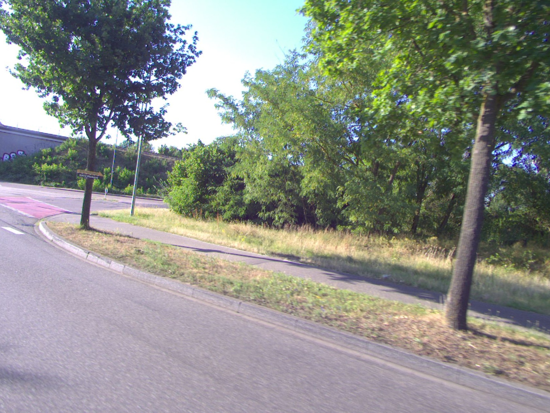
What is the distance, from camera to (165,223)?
54.9 ft

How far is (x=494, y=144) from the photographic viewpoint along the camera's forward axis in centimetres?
494

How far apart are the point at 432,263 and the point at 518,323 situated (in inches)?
197

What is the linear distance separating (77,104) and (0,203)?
12587mm

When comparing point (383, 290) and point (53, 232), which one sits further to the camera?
point (53, 232)

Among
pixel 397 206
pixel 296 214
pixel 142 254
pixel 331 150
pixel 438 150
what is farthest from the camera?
pixel 296 214

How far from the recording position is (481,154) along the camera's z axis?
16.1 ft

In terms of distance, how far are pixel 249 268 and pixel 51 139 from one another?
177 ft

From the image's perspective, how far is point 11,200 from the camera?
21.3 meters

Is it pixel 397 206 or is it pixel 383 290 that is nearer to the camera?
pixel 383 290

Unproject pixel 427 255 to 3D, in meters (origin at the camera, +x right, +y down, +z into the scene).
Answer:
(5.99, 1.87, 13.37)

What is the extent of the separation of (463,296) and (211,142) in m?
20.3

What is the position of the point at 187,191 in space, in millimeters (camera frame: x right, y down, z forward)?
(-5452, -912, 21153)

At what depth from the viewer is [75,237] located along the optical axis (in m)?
9.58

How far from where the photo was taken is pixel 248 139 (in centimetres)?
1842

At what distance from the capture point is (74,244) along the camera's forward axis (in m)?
8.62

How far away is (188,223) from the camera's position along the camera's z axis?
1861 cm

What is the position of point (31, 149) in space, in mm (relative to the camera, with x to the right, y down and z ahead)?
(-35430, -7932, 48985)

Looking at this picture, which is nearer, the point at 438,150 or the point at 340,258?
the point at 438,150

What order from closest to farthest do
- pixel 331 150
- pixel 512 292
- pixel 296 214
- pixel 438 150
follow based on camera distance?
pixel 438 150 → pixel 512 292 → pixel 331 150 → pixel 296 214

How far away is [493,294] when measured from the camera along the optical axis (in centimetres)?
811

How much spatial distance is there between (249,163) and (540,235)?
17228 millimetres

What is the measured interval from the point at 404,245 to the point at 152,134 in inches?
420
